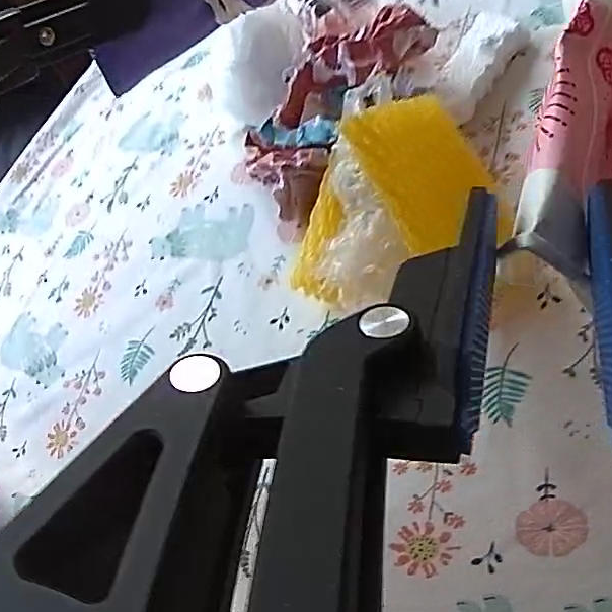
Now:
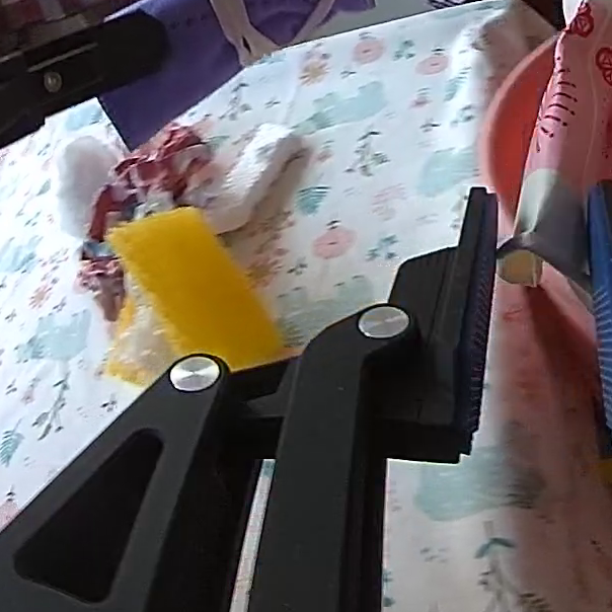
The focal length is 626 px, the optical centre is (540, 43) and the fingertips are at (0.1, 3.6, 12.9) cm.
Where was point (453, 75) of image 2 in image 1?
out of view
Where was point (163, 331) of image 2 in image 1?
[393, 243]
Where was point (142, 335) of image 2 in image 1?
[364, 247]
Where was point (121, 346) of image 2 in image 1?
[326, 256]
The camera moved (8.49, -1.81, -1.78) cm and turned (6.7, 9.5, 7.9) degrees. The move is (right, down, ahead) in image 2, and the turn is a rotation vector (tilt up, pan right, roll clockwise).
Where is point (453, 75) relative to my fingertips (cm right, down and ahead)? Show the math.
Match in image 1: out of view, so can't triangulate
Estimated depth ≈ 39.2 cm
Right of the camera = (x - centre x) · depth / focal length = (453 - 540) · 39.2 / 626 = -5.4 cm
Down from the camera = (y - centre y) · depth / focal length = (75 - 43) · 39.2 / 626 = 2.0 cm
From the fingertips = (right, down, depth) - fingertips = (-5.4, 2.0, 39.2) - (0.1, 3.6, 12.9) = (-5.5, -1.6, 26.3) cm
Is that point where the fingertips would close? no
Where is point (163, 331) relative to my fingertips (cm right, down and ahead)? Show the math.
Match in image 1: (393, 243)
Lens distortion: too large to triangulate
Estimated depth ≈ 20.4 cm
Right of the camera ≈ -15.7 cm
Down from the camera ≈ 11.9 cm
From the fingertips = (right, down, depth) - fingertips = (-15.7, 11.9, 20.4) - (0.1, 3.6, 12.9) = (-15.8, 8.3, 7.5) cm
Is that point where the fingertips would close? no
